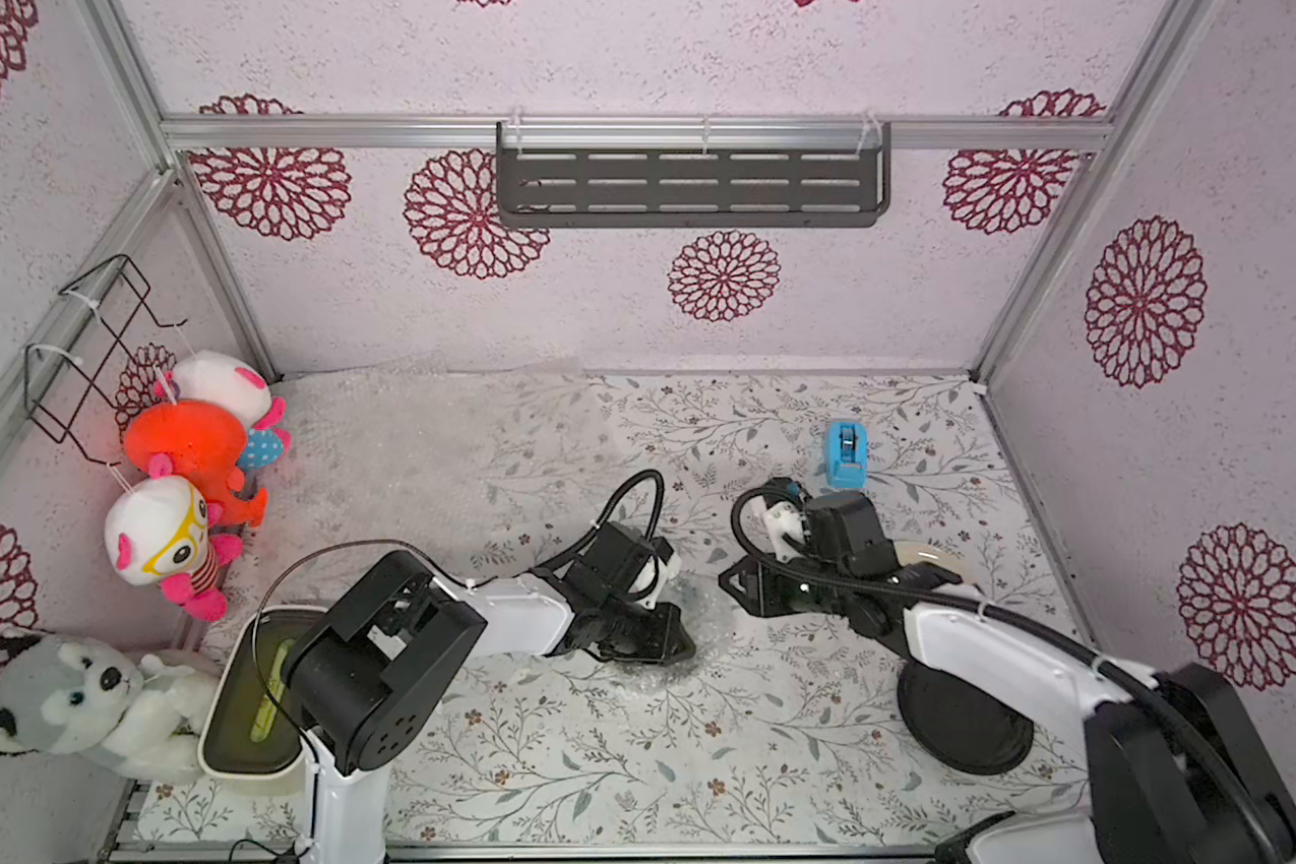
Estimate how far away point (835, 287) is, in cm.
116.1
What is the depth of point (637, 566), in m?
0.80
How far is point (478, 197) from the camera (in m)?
1.04
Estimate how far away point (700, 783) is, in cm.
83.8
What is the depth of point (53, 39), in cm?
78.1
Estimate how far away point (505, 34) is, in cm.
87.3
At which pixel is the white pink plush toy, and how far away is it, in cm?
(227, 381), 96.1 cm
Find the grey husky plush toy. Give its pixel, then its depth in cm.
(142, 718), 77.2 cm
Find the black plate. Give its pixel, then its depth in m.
(955, 741), 0.842 m
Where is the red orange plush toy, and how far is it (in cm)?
(194, 441), 89.8 cm
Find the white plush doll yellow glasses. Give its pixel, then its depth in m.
(157, 531), 0.814 m
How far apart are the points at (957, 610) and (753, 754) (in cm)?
36.0
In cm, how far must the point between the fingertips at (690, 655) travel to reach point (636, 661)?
10.5
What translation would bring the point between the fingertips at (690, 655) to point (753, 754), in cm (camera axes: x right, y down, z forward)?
6.4, 9.7, -6.0
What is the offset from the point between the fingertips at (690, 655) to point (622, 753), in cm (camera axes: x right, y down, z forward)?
-8.5, 9.5, -6.1
